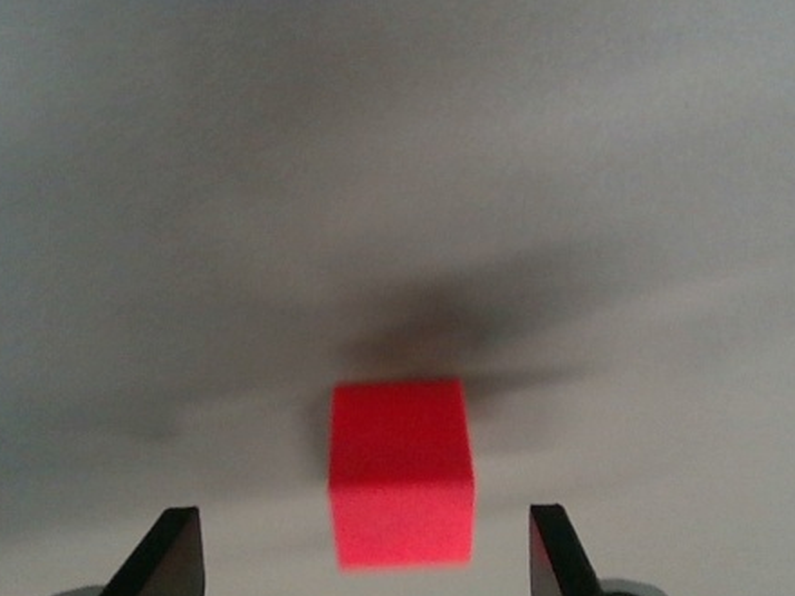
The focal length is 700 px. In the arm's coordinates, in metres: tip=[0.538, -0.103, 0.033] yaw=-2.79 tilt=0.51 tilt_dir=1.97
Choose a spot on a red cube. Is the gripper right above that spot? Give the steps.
Red cube: at (401, 471)
Going straight down, the gripper lands at: (365, 521)
Offset right in the image ≈ 0.008 m
Offset up in the image ≈ 0.011 m
Image right, in the arm's axes = (cos(yaw), sin(yaw)) = (cos(-2.79), sin(-2.79)) = (-0.939, -0.344)
Image up, in the arm's axes = (-sin(yaw), cos(yaw)) = (0.344, -0.939)
Move = offset right * image right + offset up * image up = 0.008 * (-0.939, -0.344) + 0.011 * (0.344, -0.939) = (-0.004, -0.013) m
New position = tip + move = (0.538, -0.103) + (-0.004, -0.013) = (0.534, -0.116) m
Distance to move = sqrt((-0.004)^2 + (-0.013)^2) = 0.014 m
Lined up (within 0.02 m)? 0.014 < 0.02, so yes
